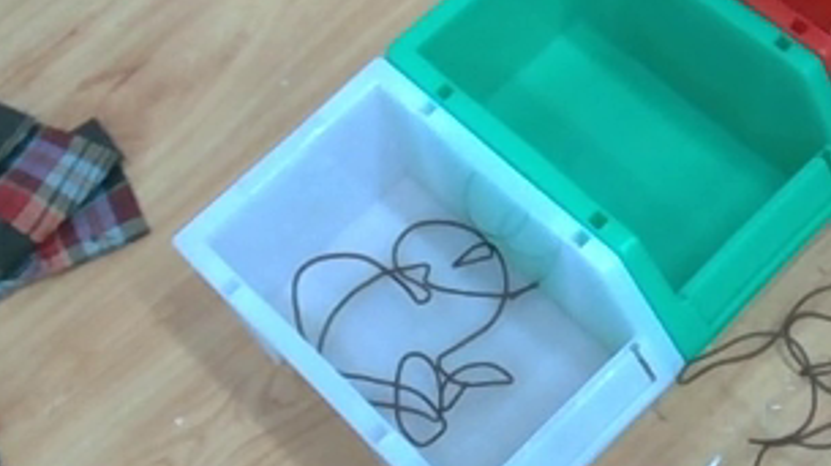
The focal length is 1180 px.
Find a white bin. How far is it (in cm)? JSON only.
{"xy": [385, 164], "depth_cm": 54.7}
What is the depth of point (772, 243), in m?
0.506
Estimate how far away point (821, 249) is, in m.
0.543
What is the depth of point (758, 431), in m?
0.517
